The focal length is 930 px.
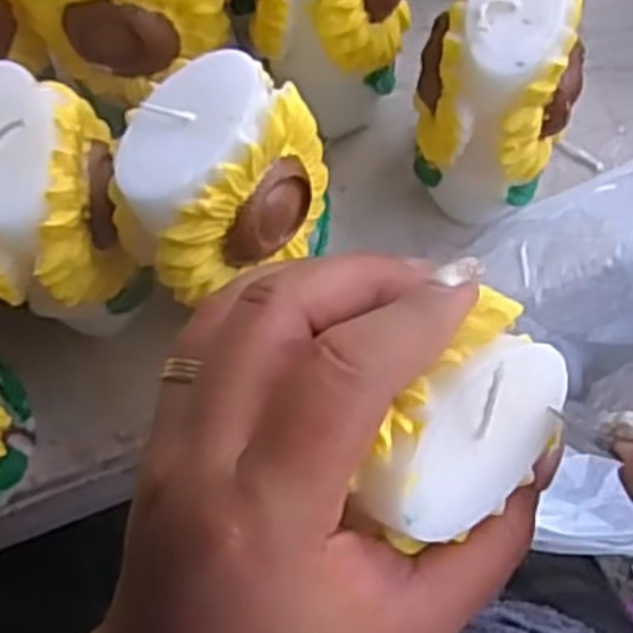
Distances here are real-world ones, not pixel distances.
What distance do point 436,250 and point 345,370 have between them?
0.180 meters

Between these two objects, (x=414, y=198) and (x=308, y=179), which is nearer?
(x=308, y=179)

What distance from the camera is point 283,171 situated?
11.17 inches

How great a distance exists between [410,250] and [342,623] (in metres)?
0.188

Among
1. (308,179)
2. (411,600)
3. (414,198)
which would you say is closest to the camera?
(411,600)

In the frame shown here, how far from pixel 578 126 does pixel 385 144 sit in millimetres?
78

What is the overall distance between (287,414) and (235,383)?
0.018 meters

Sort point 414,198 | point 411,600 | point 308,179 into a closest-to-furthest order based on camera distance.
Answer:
1. point 411,600
2. point 308,179
3. point 414,198

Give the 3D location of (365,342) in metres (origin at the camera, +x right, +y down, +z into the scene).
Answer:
(0.010, 0.005, 0.184)

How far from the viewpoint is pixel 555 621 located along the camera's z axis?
0.415 meters

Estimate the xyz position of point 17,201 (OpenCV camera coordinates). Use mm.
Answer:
(-83, -32, 271)

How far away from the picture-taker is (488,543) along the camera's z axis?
20.8cm

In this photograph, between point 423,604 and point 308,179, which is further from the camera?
point 308,179

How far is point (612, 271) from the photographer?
1.137ft

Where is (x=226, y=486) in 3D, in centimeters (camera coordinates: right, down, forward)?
(-1.7, 3.3, 18.4)

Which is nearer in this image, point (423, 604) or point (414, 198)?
point (423, 604)

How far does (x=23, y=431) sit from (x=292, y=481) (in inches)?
7.22

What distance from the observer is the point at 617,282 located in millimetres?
353

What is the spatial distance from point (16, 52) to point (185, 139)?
0.117 meters

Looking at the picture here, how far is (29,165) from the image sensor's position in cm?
26.9

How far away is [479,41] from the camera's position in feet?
0.893

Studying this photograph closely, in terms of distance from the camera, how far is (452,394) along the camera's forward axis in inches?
7.63

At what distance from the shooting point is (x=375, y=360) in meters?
0.183
